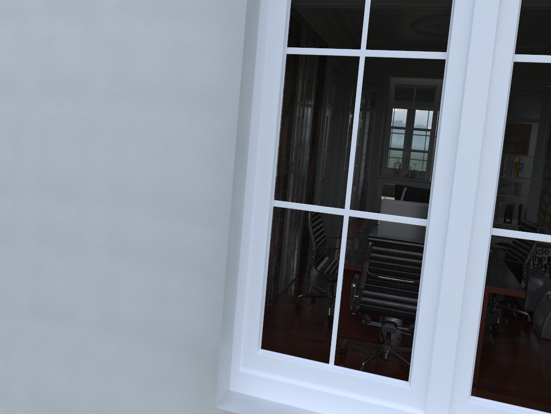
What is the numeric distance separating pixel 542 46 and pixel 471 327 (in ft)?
17.4

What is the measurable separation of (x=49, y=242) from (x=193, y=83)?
100 centimetres

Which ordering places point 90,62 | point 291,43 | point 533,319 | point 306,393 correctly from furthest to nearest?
1. point 533,319
2. point 291,43
3. point 90,62
4. point 306,393

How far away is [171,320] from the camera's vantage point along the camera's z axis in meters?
2.05

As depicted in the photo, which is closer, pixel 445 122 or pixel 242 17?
pixel 445 122

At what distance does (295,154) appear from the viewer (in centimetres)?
504

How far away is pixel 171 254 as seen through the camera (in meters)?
2.01

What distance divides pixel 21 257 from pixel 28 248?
0.06 meters

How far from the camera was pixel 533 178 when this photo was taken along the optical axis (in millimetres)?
6502

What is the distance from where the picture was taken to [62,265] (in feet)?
7.17

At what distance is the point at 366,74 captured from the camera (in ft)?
22.9

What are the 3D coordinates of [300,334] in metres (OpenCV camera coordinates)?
(0.22, 1.08, 4.14)

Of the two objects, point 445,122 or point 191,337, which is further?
point 191,337

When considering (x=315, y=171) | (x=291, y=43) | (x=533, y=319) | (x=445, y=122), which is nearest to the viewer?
(x=445, y=122)

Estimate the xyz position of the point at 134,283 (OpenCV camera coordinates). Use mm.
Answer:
(-608, 327, 2084)

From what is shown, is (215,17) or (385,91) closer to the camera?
(215,17)

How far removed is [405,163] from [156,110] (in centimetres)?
592

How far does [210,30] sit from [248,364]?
129cm

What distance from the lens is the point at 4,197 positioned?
2.24 metres

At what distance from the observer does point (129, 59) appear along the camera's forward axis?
1.97 metres

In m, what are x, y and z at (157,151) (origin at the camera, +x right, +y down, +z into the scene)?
(-0.49, -0.23, 1.98)

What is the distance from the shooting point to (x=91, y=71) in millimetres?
2030

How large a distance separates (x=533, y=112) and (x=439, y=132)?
7110 millimetres
